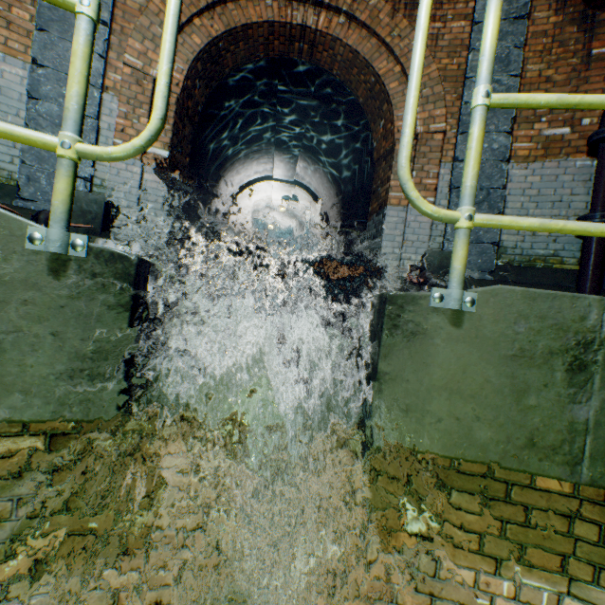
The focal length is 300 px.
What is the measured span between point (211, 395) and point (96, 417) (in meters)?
0.43

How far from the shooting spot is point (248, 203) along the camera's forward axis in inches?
573

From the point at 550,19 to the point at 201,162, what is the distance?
7.09 m

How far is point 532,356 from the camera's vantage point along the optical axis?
1145 millimetres

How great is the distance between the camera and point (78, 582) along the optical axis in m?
1.38

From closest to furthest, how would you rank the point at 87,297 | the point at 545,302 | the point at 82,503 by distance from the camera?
the point at 87,297
the point at 545,302
the point at 82,503

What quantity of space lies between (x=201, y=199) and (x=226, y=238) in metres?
5.42

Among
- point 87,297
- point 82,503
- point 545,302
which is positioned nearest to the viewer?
point 87,297

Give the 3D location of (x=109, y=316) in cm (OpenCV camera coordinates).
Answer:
(-68, 5, 107)

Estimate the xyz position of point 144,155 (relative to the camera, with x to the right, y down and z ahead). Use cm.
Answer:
(-213, -198, 410)

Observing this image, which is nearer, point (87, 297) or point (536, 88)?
point (87, 297)

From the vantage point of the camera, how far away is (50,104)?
138 inches

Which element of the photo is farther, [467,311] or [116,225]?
[116,225]

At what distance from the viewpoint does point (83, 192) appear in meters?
3.38

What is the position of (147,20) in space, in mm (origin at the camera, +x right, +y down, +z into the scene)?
(-2006, -3654, 3926)

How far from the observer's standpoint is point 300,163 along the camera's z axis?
10684 mm

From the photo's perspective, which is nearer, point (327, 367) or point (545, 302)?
point (545, 302)

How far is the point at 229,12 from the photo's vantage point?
14.4ft

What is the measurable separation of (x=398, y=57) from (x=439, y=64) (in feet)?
2.07

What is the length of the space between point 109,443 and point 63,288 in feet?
2.57

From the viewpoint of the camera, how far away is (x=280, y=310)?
2328 millimetres

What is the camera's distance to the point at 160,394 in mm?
1321

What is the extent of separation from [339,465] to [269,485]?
0.36 meters
